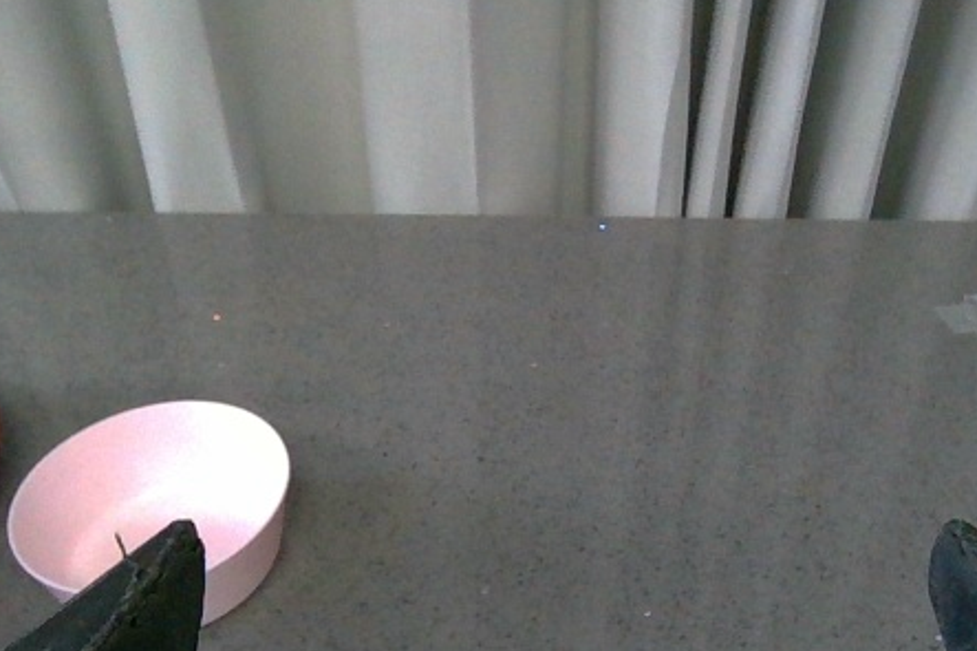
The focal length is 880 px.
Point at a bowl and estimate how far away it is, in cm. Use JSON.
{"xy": [197, 460], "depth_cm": 43.8}
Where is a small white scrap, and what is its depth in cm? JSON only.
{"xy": [967, 316], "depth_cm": 59.1}
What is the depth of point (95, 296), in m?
0.624
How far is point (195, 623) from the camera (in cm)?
9.7
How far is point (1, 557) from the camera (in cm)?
41.0
